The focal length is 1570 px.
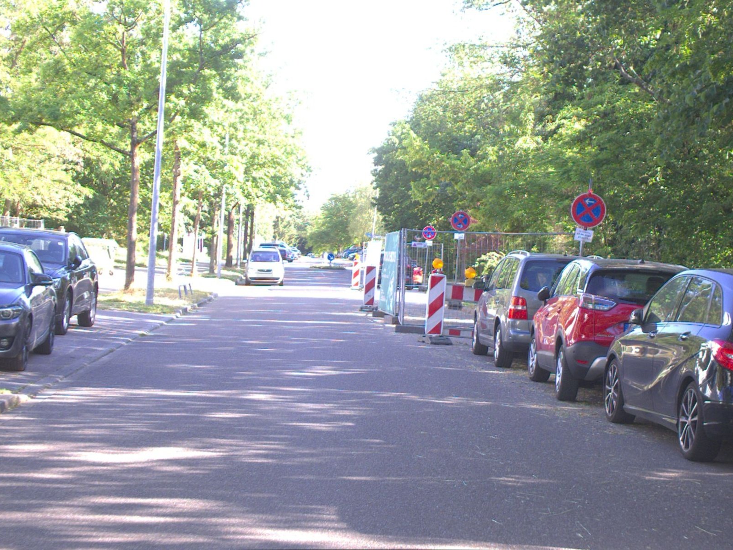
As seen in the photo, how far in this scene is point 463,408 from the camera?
51.5 feet

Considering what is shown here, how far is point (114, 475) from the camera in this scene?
10552 millimetres

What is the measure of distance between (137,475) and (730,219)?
1759 centimetres

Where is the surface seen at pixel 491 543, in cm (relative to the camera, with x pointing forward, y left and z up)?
(838, -66, -142)

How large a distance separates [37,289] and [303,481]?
28.0 ft

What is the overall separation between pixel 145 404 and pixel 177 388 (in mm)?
1682

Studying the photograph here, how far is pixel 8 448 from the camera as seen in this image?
462 inches

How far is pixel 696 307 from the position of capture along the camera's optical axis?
1341 centimetres

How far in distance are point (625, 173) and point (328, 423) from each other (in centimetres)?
1428

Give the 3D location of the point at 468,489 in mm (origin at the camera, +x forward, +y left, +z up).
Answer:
(10302, -670, -1396)

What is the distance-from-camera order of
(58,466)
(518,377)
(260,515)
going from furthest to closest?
(518,377), (58,466), (260,515)

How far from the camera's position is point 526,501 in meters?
9.88

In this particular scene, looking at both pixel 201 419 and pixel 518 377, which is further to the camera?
pixel 518 377

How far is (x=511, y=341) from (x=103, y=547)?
14.5 meters

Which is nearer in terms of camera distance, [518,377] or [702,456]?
[702,456]

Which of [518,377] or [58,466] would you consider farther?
[518,377]

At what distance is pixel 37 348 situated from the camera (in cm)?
1751

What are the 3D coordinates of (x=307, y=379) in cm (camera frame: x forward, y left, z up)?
(1845, 69, -122)

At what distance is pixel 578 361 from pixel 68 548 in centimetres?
967

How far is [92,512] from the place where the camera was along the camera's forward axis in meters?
9.05

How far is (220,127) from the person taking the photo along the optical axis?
162ft

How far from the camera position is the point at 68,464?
440 inches

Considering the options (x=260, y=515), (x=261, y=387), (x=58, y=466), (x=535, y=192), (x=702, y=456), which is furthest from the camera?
(x=535, y=192)
